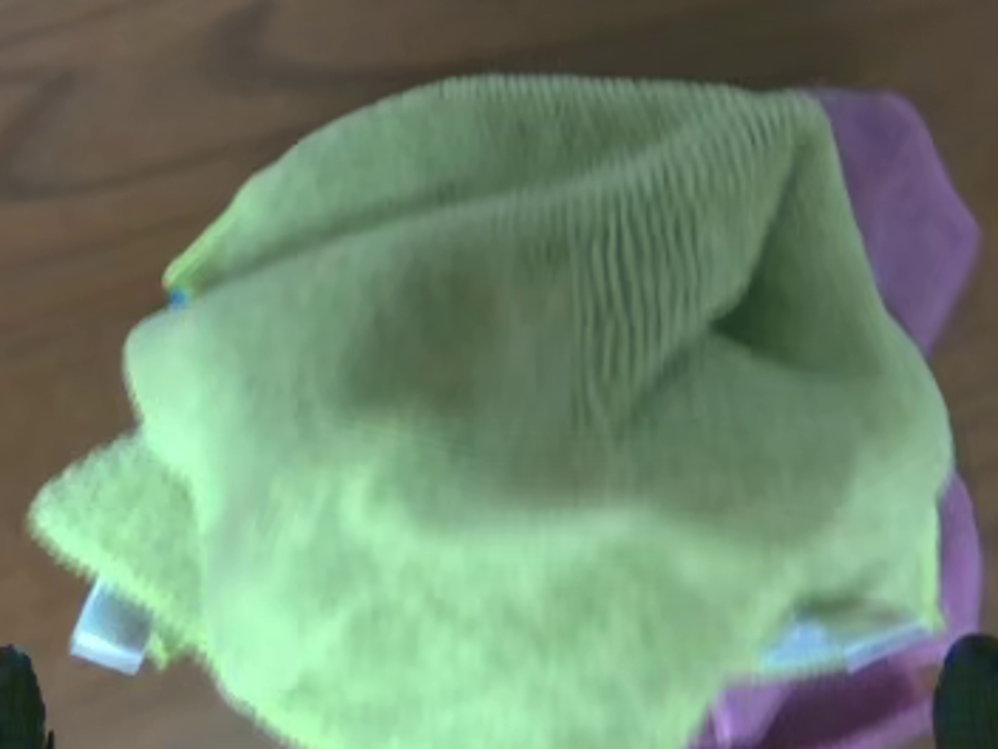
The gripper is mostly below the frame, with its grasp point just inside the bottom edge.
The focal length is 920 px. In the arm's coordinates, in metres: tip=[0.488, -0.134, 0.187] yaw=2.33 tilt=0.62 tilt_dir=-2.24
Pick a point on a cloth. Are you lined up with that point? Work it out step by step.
Cloth: pixel (540, 444)
Where the gripper would land, going straight down: (517, 640)
Gap right in the picture ≈ 0.005 m
Gap up in the picture ≈ 0.035 m
Picture right, in the arm's axes = (cos(yaw), sin(yaw)) = (cos(2.33), sin(2.33)) = (-0.688, 0.725)
Picture up, in the arm's axes = (-sin(yaw), cos(yaw)) = (-0.725, -0.688)
Move = gap right * picture right + gap up * picture up = 0.005 * (-0.688, 0.725) + 0.035 * (-0.725, -0.688) = (-0.029, -0.020) m
Target = tip + move = (0.488, -0.134) + (-0.029, -0.020) = (0.459, -0.154) m
Length of the move = sqrt((-0.029)^2 + (-0.020)^2) = 0.035 m
Lined up (within 0.02 m)? 0.035 >= 0.02, so no
